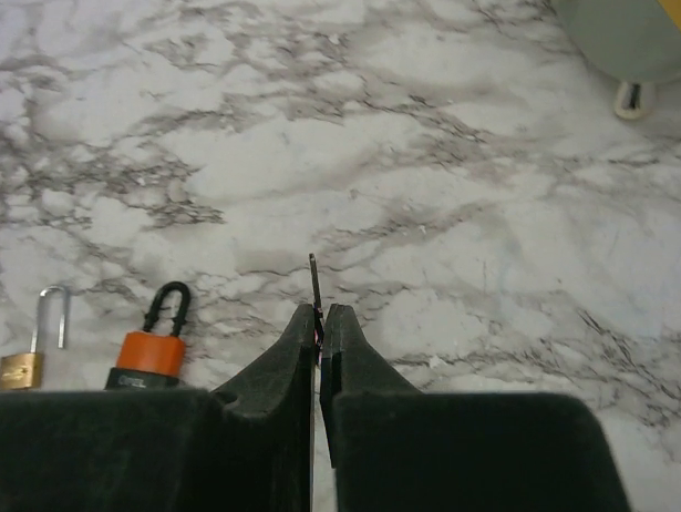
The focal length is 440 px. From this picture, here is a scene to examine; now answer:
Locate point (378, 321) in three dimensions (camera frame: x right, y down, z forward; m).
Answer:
(0.025, 0.044, 0.290)

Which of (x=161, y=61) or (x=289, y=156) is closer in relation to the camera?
(x=289, y=156)

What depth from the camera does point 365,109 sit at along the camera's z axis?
0.346 meters

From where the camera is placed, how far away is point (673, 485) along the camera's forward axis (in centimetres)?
23.0

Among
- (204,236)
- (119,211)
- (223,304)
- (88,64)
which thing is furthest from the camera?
(88,64)

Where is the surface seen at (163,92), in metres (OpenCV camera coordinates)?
(-0.161, -0.149, 0.397)

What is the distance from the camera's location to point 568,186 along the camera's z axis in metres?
0.293

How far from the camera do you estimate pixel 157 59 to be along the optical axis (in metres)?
0.412

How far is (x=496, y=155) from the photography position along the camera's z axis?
0.311 meters

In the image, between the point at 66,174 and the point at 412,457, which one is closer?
the point at 412,457

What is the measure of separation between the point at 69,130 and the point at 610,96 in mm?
458

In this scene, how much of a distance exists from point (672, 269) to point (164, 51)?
17.70 inches

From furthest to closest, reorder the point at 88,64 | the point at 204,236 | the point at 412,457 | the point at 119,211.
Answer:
the point at 88,64 > the point at 119,211 > the point at 204,236 > the point at 412,457

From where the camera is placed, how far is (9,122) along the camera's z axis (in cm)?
42.6

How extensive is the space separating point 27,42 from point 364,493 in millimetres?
594

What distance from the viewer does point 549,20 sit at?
33.9cm

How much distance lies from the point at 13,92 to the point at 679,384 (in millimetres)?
606

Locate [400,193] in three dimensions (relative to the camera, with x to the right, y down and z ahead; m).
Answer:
(0.044, -0.045, 0.317)

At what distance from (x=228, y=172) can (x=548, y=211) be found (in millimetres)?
242

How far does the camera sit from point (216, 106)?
0.378 metres

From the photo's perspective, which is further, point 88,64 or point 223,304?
point 88,64

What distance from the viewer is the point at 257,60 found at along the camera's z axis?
0.386 m

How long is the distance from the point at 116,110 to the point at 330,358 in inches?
15.72
